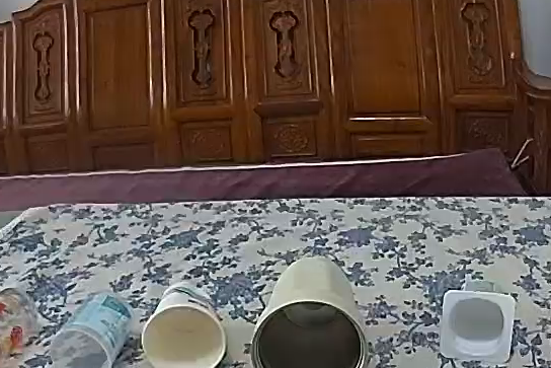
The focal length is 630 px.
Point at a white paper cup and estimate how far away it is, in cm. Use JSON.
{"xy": [180, 340], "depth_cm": 53.8}
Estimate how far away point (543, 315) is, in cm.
55.8
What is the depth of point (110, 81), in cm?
166.3
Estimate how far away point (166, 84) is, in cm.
161.8
